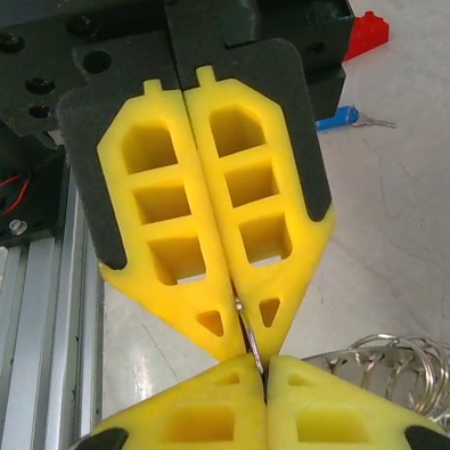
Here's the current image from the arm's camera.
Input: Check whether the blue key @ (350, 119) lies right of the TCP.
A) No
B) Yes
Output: B
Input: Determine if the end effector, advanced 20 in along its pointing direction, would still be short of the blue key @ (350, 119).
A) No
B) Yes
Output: A
